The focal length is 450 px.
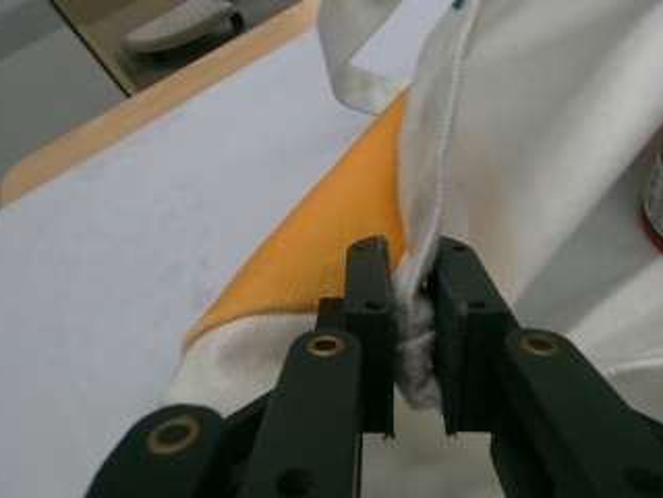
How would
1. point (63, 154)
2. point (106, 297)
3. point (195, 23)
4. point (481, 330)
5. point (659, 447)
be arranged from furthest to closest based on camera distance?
point (195, 23) → point (63, 154) → point (106, 297) → point (481, 330) → point (659, 447)

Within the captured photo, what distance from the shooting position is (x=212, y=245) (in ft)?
0.829

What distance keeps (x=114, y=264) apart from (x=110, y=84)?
1.157 m

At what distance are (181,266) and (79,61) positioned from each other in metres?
1.168

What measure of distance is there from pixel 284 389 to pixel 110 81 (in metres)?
1.380

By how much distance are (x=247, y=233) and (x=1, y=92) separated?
3.966 ft

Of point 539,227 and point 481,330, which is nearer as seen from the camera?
point 481,330

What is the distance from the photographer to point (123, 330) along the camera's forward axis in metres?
0.236

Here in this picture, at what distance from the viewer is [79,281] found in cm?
26.8

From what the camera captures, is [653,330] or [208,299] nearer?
[653,330]

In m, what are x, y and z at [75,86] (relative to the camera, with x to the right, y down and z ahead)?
(-0.655, -0.418, 1.193)

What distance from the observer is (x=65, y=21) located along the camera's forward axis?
1.105 metres

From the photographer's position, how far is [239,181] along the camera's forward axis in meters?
0.276

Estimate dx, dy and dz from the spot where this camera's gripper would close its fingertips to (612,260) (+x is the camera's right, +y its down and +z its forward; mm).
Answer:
(97, -3, 63)

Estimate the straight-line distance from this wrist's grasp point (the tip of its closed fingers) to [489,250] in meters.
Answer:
0.046

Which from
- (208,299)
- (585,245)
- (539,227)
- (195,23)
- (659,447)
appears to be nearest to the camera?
(659,447)

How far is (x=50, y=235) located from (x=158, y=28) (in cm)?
157.5

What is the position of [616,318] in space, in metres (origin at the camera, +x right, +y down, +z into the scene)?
(0.107, 0.026, 0.161)

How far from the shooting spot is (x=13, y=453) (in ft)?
0.704

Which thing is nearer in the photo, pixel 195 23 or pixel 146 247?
pixel 146 247

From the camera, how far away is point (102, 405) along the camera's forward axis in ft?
0.704

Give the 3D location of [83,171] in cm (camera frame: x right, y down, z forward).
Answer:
(-17.8, -5.6, 33.5)

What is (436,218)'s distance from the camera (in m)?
0.095

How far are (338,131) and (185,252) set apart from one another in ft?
0.376

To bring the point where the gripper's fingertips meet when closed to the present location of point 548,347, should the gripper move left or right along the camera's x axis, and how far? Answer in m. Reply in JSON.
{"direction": "right", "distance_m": 0.017}

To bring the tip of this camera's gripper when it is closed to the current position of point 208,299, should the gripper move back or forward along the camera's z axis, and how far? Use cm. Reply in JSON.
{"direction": "forward", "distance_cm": 11.8}

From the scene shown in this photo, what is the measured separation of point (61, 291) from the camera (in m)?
0.268
